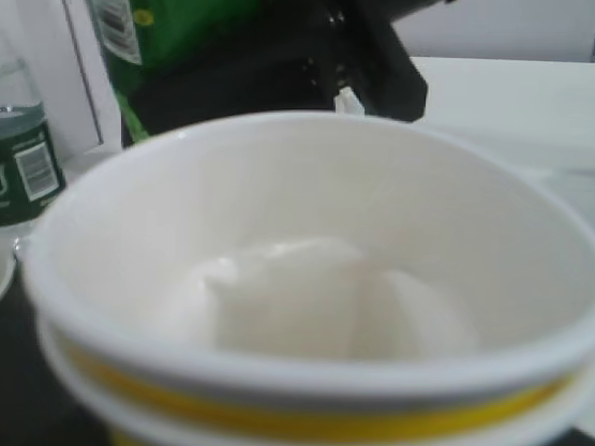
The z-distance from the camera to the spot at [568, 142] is 41.0 centimetres.
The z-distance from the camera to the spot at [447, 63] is 62.7 centimetres.
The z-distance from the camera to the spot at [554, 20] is 60.4 centimetres.
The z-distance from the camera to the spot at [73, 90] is 46.6 centimetres.
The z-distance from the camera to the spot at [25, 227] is 31.8 centimetres.
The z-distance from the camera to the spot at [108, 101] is 50.2 centimetres.
